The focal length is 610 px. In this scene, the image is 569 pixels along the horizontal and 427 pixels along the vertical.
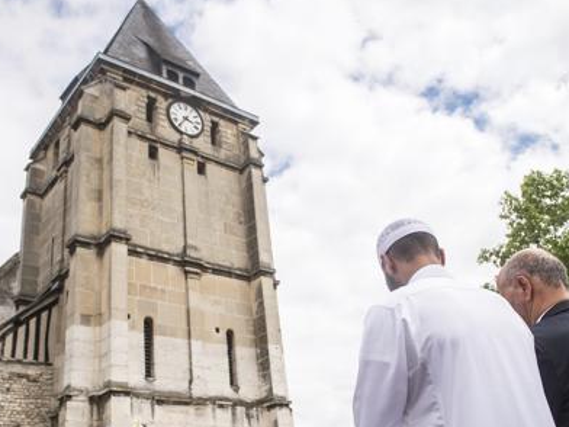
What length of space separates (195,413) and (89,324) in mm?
3765

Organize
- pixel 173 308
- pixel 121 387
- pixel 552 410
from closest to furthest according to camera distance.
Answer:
pixel 552 410 < pixel 121 387 < pixel 173 308

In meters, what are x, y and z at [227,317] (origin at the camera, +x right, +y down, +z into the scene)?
(-1.82, 3.27, 19.23)

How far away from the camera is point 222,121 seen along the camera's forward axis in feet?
75.8

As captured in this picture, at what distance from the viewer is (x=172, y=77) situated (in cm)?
2296

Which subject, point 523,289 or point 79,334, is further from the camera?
point 79,334

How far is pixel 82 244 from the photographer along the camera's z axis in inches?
682

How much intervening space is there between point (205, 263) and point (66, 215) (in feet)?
16.1

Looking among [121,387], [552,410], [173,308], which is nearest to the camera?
[552,410]

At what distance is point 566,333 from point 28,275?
2057 cm

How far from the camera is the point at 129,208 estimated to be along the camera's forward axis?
18.5 meters

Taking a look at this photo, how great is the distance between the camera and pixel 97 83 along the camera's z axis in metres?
20.4

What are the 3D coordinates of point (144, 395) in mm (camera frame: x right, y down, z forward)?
(-3650, 4739, 15774)

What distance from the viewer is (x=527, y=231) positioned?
2064 centimetres

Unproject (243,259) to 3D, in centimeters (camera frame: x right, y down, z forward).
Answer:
(-142, 156, 2081)

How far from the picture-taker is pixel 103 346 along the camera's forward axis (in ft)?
52.6

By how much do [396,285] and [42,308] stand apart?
56.9ft

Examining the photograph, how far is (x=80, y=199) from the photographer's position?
18.0 m

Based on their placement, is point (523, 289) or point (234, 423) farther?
point (234, 423)

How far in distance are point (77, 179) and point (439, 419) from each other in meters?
17.7

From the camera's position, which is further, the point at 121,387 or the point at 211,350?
the point at 211,350

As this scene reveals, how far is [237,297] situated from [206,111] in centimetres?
724

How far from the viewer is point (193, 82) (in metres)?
23.6
